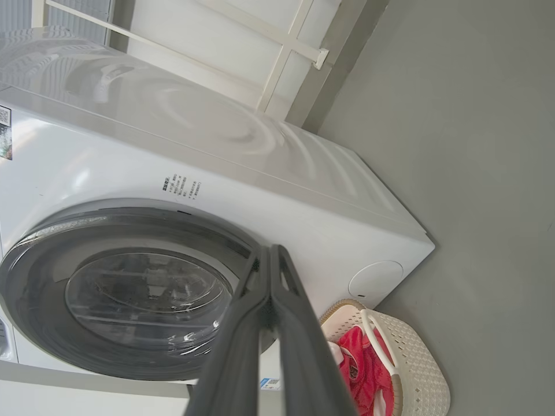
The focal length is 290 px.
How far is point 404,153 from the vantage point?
711 millimetres

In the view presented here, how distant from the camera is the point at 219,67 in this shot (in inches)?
46.48

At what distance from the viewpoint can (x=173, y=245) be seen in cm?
39.9

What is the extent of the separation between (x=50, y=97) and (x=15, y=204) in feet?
0.493

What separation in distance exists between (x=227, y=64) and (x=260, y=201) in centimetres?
96.5

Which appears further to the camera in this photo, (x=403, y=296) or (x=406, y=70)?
(x=406, y=70)

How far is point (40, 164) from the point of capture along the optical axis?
336 millimetres

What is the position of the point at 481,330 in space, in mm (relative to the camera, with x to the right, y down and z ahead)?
(319, 191, 441)

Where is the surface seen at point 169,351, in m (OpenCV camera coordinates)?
(-0.241, 0.317, 0.591)

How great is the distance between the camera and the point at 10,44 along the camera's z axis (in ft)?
1.475

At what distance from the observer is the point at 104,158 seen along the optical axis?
0.347 meters

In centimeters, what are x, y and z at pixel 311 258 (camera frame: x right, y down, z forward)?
(5.9, 8.9, 49.7)

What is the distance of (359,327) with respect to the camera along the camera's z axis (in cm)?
55.3

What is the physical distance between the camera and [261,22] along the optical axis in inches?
43.26

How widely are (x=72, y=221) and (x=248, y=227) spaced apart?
23.7 centimetres

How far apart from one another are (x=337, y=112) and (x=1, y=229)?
1.011 metres

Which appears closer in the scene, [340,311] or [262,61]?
[340,311]

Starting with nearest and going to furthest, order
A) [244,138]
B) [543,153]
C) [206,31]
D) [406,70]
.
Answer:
[543,153], [244,138], [406,70], [206,31]

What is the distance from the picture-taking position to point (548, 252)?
399 millimetres

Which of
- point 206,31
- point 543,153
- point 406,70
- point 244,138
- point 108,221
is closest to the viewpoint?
point 108,221

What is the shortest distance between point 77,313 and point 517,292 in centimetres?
73.0

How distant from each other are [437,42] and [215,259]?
72.7 cm
